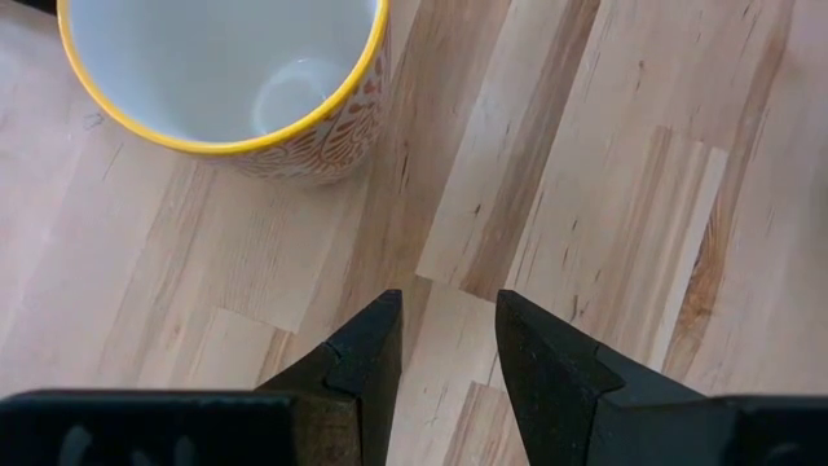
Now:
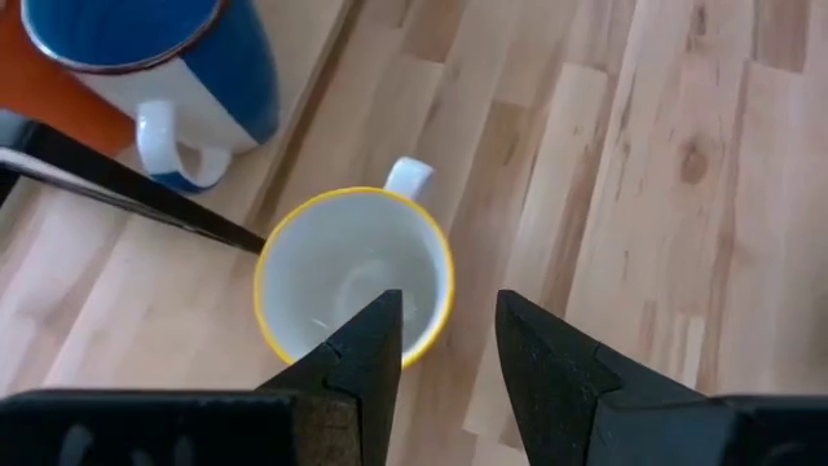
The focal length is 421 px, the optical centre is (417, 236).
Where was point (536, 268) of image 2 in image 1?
[520, 78]
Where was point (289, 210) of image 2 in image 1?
out of view
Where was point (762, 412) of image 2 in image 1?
on the gripper
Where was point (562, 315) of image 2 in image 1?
[548, 138]
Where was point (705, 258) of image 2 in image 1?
[740, 71]
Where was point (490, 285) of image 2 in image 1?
[459, 98]
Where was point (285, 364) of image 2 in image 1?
[190, 194]
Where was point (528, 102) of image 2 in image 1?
out of view
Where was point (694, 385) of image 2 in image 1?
[701, 227]
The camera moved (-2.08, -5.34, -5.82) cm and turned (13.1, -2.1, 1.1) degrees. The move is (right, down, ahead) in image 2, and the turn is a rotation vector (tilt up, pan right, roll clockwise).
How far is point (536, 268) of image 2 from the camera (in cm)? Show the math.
Same point in image 1: (520, 78)
Lens distortion: small
With the camera's turn undone = (520, 78) rotated by (-13.1, 2.1, -1.1) degrees = (528, 178)
Shift in y = 178 - 268 = -90 px
Pixels from centre = 178 - 236 = -58 px
Depth = (focal length · move down - pixels from centre · move ahead) / shift = (421 · (-5.34) - (-58) · (-5.82)) / (-90) = (-2248.14 - 337.56) / (-90) = -2585.7 / (-90) = 28.7 cm
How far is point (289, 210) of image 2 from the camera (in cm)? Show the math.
Same point in image 1: out of view, so can't triangulate
Estimated depth ≈ 29.9 cm
